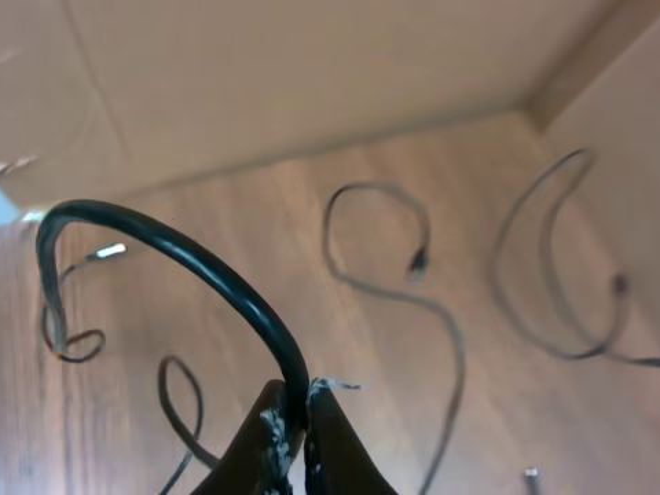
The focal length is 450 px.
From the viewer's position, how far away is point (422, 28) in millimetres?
497

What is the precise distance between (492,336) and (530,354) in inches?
2.01

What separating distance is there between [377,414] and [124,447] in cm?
28.1

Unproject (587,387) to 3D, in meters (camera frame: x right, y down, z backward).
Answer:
(0.321, 0.174, -0.571)

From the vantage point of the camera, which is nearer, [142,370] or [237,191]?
[142,370]

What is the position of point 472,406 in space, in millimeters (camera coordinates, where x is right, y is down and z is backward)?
(168, 189, -539)

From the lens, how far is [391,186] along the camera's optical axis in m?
0.642

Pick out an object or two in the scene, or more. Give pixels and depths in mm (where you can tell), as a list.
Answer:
- held cable (187, 255)
- worktop (264, 222): 591 mm

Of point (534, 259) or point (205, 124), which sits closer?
point (205, 124)

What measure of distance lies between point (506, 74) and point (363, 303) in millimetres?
381

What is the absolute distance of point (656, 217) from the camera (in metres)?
0.587

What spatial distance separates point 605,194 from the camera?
2.109 feet

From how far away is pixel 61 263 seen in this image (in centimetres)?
52.7

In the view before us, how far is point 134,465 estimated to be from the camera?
0.458 m

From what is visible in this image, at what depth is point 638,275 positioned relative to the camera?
0.629m

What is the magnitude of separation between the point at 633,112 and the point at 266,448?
675 mm

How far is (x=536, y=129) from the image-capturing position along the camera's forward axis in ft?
2.372

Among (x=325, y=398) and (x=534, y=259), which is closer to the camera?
(x=325, y=398)
